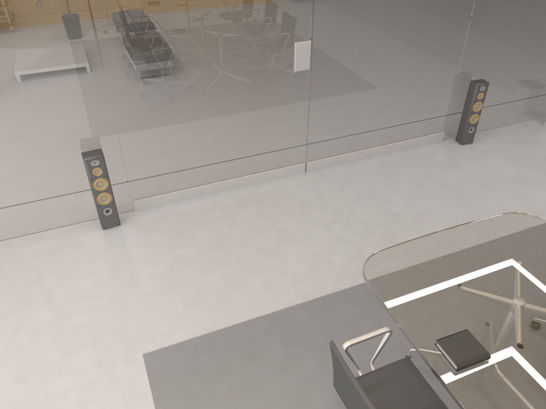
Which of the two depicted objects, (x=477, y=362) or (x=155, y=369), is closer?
(x=477, y=362)

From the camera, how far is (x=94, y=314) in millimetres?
3307

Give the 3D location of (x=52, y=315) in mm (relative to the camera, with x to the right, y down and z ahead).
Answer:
(-1535, 775, 3297)

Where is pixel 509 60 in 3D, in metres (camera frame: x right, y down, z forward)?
(2.54, -1.54, 5.08)

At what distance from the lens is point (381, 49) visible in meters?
4.35

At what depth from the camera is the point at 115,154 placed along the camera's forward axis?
3.92 m

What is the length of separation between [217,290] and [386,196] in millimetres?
1911

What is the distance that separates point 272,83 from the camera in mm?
4110

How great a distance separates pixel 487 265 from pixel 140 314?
7.43 ft

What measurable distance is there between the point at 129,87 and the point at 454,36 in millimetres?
3100

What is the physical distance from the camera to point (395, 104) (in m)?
4.78

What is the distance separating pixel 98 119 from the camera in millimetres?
3699

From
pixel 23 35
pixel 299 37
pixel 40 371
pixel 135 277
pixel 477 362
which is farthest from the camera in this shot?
pixel 299 37

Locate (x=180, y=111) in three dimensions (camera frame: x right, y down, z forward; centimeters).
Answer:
(-76, -77, 392)

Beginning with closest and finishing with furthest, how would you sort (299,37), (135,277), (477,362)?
(477,362) → (135,277) → (299,37)

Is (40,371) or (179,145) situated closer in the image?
(40,371)

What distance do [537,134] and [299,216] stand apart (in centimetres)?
321

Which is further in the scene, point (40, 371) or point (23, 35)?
point (23, 35)

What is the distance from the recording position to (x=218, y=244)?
390cm

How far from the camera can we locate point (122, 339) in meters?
3.14

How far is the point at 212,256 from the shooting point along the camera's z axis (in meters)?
3.79

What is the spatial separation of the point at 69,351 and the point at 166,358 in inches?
24.9

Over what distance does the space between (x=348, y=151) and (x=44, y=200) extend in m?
2.88
